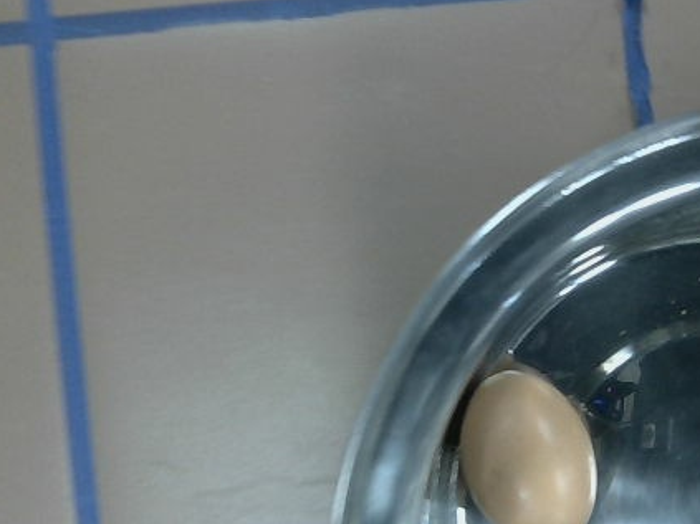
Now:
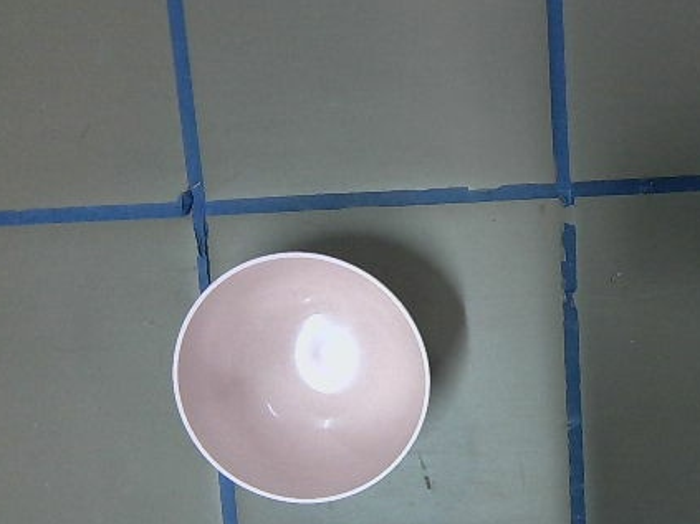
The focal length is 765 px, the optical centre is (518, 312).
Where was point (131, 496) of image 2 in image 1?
out of view
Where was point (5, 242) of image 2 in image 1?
out of view
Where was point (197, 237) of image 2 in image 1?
out of view
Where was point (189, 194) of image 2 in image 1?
out of view
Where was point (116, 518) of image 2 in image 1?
out of view
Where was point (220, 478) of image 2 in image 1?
out of view
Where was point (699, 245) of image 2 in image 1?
out of view
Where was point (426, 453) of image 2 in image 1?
out of view
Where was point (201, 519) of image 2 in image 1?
out of view
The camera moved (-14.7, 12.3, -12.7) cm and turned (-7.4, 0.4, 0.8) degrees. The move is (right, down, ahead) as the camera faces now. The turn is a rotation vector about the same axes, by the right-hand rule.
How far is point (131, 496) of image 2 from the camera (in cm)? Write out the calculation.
Match in image 1: out of view, so can't triangulate
Estimated depth: about 52.2 cm
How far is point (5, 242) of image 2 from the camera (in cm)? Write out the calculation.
Match in image 1: out of view, so can't triangulate
Estimated depth: about 49.7 cm
